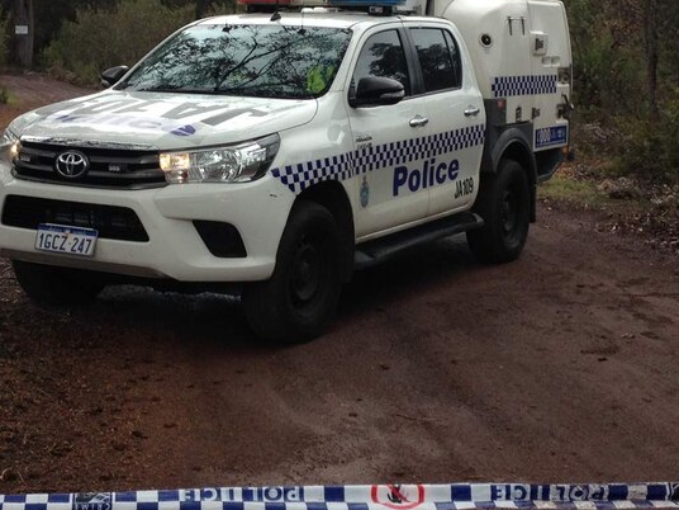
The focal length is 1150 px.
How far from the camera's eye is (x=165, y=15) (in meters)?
31.8

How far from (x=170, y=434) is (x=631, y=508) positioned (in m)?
2.07

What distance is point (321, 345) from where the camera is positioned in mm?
6804

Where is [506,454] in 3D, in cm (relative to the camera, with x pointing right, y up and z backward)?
(74, -89, -519)

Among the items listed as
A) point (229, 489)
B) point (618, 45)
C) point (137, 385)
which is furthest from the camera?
point (618, 45)

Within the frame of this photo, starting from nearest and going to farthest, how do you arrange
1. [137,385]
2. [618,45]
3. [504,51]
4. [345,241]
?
[137,385] → [345,241] → [504,51] → [618,45]

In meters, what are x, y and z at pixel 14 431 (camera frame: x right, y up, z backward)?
(-1.48, -0.80, -5.16)

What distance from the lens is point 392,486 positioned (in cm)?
409

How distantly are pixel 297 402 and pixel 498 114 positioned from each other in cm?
397

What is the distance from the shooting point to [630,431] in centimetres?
554

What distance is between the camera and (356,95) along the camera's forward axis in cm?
708

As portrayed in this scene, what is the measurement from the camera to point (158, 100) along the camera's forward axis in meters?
6.95

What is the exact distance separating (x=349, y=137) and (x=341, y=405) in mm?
1903

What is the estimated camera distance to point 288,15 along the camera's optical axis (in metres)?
7.93

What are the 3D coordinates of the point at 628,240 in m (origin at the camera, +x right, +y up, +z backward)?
(2.60, 0.13, -10.52)

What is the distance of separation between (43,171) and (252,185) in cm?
119

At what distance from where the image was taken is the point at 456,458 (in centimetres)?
513

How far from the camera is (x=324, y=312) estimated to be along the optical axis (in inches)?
271

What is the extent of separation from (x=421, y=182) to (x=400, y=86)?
0.99 meters

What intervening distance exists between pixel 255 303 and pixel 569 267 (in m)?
3.75

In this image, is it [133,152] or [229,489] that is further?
[133,152]

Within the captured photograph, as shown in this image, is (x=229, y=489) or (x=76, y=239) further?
(x=76, y=239)

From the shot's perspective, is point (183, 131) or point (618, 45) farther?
point (618, 45)
